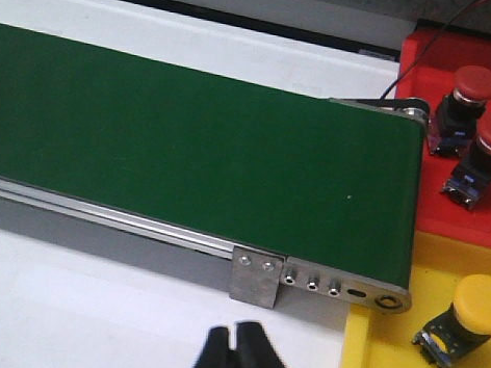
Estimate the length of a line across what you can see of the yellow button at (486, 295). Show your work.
Real size ≈ 3.6 cm
Opposite edges: (486, 274), (486, 334)
Size in the image = 334 − 274 = 60 px
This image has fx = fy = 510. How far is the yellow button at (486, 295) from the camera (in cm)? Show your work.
Distance from the camera = focal length × real size / size in the image = 510 × 3.6 / 60 = 30.6 cm
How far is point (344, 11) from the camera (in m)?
0.523
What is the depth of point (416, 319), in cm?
37.4
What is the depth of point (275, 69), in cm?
52.9
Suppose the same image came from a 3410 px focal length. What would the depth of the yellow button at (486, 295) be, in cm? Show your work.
Distance from the camera = focal length × real size / size in the image = 3410 × 3.6 / 60 = 204.6 cm
